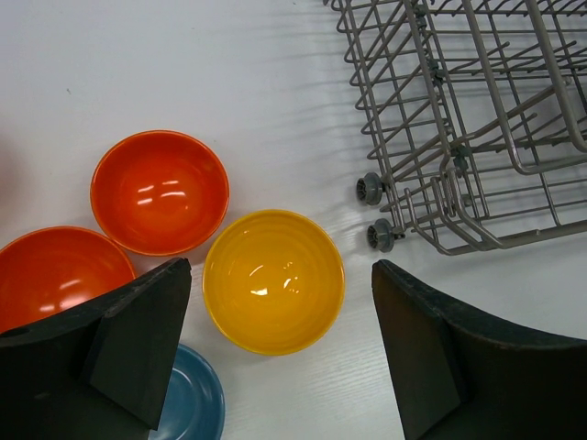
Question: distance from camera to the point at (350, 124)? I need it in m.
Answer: 0.415 meters

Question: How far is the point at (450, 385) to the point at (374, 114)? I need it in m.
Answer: 0.313 meters

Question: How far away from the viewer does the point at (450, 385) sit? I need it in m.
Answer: 0.074 meters

